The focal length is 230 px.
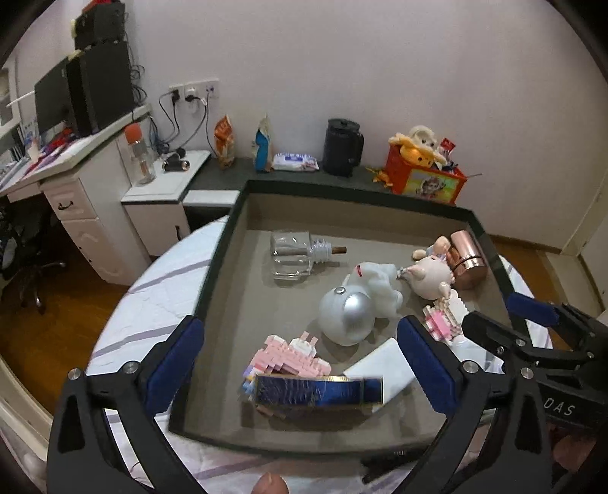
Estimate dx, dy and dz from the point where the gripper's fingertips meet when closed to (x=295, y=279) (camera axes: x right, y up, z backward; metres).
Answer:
(-0.002, 0.006, -0.091)

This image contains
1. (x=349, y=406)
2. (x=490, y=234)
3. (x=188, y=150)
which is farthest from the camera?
(x=490, y=234)

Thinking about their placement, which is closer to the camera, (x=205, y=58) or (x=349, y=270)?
(x=349, y=270)

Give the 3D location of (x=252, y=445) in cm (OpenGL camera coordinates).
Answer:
(-3.3, -13.9, -12.1)

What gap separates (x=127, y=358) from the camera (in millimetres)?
149

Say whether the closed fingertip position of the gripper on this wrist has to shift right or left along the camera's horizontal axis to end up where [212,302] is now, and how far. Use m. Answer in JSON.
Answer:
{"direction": "left", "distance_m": 0.064}

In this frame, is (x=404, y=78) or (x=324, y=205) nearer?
(x=324, y=205)

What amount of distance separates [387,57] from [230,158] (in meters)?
0.820

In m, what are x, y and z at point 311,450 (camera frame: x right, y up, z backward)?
(0.009, -0.142, -0.120)

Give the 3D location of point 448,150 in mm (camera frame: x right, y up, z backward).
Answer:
(715, 472, -877)

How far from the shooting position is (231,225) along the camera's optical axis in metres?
0.200

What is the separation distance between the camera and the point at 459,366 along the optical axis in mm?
63

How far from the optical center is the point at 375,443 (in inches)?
4.84

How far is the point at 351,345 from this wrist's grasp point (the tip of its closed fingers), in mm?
63

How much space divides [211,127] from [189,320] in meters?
1.071

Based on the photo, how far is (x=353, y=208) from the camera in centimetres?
25.0

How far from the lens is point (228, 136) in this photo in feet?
2.904

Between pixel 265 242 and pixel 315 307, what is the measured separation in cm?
9.1

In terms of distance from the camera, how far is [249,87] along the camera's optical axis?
0.796 metres

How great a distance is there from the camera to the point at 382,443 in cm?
12.2

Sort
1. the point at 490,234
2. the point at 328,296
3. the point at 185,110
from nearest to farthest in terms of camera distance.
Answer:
the point at 328,296, the point at 185,110, the point at 490,234

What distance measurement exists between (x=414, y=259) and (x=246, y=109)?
0.949 meters

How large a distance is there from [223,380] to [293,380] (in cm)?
6.2

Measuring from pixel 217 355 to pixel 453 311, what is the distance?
8.03 inches

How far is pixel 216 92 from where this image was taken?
0.799 meters

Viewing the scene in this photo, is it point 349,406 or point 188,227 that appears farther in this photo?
point 188,227

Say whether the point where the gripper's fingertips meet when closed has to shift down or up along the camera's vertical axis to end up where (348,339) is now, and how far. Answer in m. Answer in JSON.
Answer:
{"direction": "down", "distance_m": 0.028}
